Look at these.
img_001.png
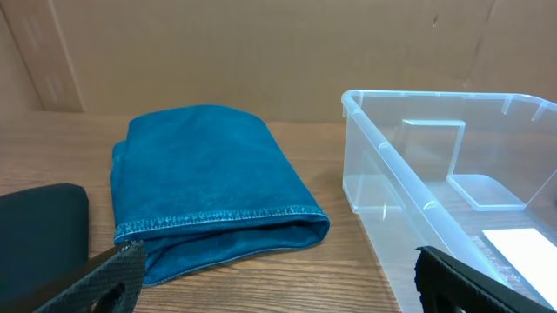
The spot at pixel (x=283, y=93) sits 594mm from the camera.
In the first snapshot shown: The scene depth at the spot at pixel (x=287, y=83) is 584mm.
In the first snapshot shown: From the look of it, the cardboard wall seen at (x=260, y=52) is 554mm from the camera.
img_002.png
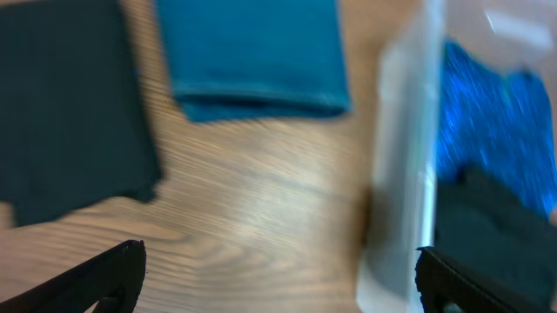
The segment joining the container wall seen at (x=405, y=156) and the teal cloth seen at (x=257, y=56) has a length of 186mm.
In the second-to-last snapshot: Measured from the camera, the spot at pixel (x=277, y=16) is 523mm away.
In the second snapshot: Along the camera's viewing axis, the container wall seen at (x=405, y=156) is 279mm out.
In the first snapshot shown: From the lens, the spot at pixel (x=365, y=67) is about 569mm away.
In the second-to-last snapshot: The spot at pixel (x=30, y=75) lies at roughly 575mm from the camera.
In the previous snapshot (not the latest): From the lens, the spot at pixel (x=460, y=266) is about 76mm away.
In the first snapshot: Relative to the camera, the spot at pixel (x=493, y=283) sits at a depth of 67mm.
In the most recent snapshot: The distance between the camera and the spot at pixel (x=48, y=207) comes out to 279mm.
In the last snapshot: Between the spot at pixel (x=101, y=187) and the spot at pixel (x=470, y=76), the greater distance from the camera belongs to the spot at pixel (x=470, y=76).
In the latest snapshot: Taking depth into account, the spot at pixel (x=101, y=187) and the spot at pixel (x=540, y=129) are 532mm apart.
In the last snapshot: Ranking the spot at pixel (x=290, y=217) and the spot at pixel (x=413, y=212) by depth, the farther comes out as the spot at pixel (x=290, y=217).
